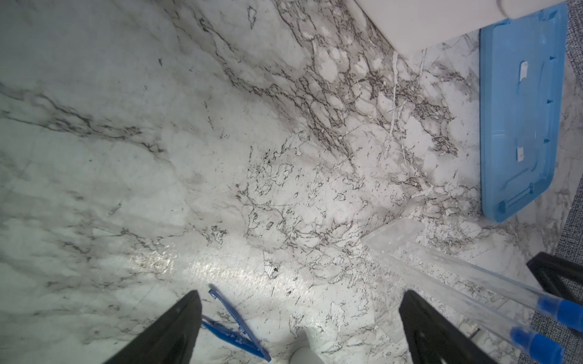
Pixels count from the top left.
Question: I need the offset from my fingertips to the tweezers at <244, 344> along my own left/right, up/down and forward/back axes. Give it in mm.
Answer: 56 mm to the left, 143 mm down and 59 mm forward from the fingertips.

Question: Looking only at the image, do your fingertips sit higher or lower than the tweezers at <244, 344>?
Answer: The fingertips are higher in the image.

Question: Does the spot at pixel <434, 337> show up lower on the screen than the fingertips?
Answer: Yes.

